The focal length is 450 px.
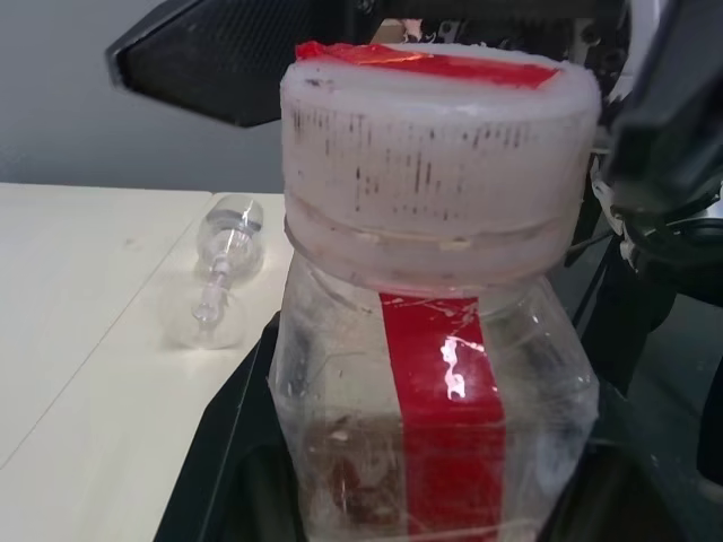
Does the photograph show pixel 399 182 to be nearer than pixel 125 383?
Yes

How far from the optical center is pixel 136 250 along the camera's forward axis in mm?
484

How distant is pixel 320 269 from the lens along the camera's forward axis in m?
0.063

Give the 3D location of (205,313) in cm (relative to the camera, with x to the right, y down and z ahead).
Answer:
(-14.1, 3.6, 40.1)

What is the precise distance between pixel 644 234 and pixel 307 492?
0.864 feet

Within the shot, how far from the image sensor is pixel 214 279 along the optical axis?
0.446 meters

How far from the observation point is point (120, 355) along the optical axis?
35.3 cm

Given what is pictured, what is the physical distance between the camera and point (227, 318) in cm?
39.9

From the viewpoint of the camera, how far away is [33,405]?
30.9cm

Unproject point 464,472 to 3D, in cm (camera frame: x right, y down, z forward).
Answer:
(1.3, 2.6, 5.8)

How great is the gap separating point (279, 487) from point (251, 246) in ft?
1.477

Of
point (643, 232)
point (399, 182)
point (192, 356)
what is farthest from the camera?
point (192, 356)

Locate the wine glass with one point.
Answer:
(218, 271)

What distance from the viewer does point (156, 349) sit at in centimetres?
36.1

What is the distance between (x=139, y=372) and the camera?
34.0cm

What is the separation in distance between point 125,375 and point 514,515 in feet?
1.128

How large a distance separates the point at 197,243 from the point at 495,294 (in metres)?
0.482

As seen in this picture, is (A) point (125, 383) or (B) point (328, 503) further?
(A) point (125, 383)
